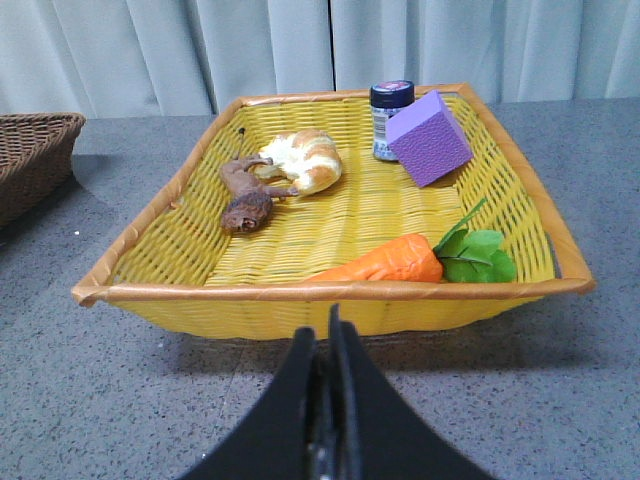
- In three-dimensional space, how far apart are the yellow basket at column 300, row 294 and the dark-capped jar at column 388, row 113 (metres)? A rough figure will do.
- Roughly 0.31 metres.
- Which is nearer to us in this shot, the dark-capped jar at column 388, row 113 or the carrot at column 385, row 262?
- The carrot.
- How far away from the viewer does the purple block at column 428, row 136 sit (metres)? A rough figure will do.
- Roughly 0.46 metres.
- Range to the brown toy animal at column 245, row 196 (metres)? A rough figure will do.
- Roughly 0.45 metres.
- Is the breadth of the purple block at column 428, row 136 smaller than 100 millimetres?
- Yes.
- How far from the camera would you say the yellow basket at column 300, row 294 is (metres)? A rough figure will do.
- Roughly 0.27 metres.
